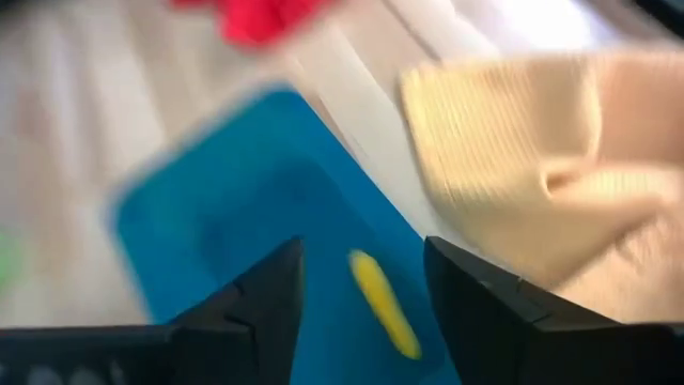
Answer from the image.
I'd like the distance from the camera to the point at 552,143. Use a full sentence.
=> The point at 552,143 is at a depth of 0.214 meters.
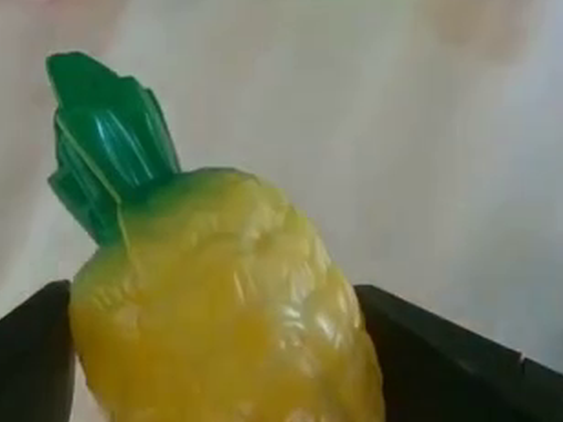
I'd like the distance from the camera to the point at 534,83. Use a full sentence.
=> The point at 534,83 is at a depth of 0.228 meters.
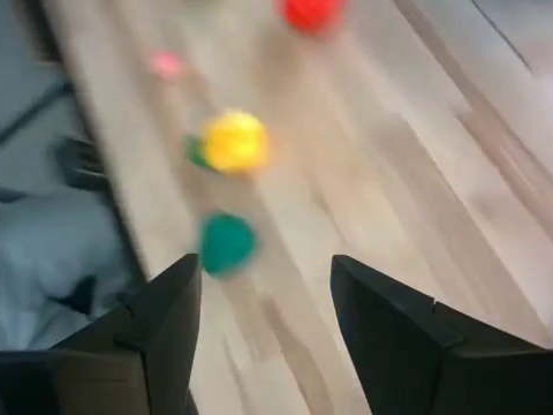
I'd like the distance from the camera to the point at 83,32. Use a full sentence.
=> The point at 83,32 is at a depth of 0.433 meters.
